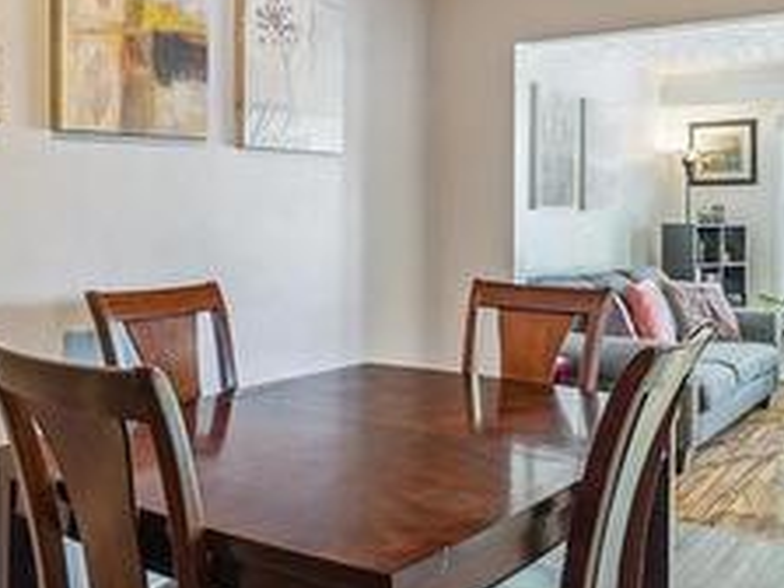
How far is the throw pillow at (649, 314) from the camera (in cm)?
478.5
